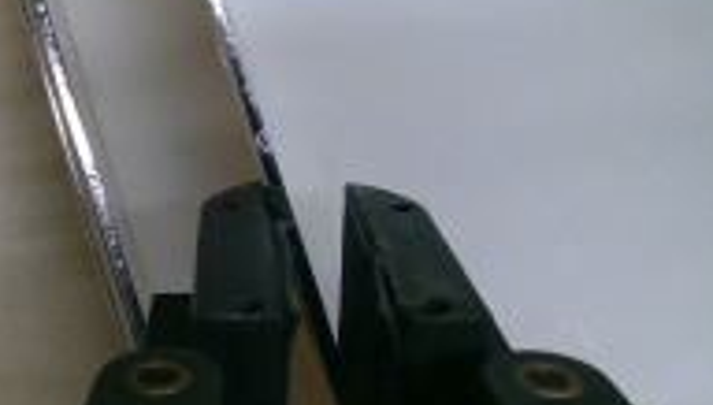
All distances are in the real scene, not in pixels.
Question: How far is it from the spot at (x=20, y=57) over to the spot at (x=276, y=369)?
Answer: The distance is about 8.7 cm.

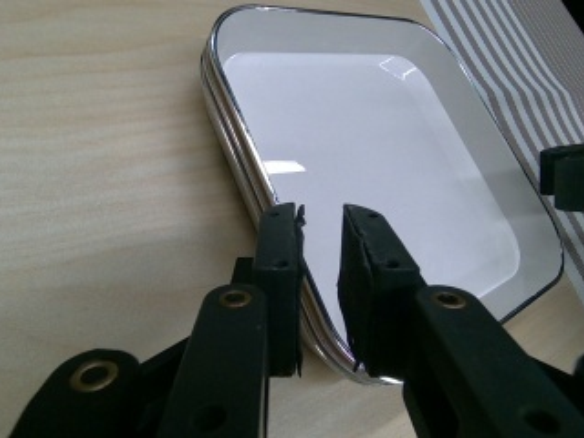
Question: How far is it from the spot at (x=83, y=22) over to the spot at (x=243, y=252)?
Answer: The distance is about 11.2 cm.

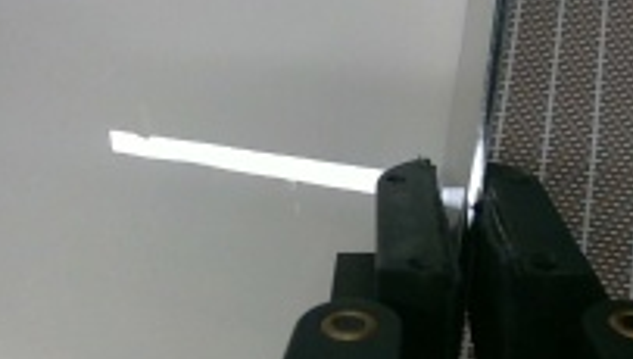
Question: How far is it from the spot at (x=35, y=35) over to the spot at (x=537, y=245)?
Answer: The distance is about 10.2 cm.

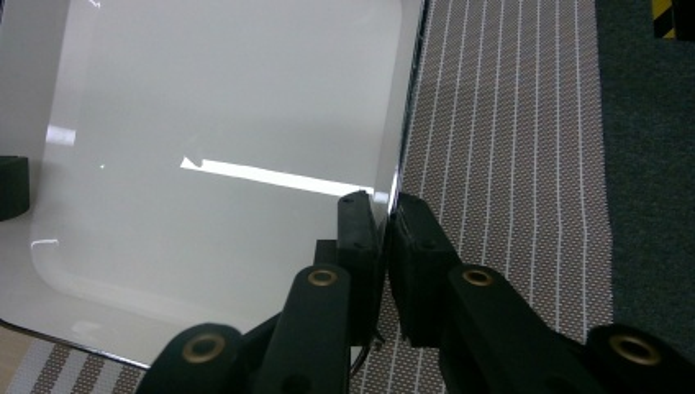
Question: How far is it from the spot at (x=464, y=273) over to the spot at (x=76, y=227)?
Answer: The distance is about 13.1 cm.

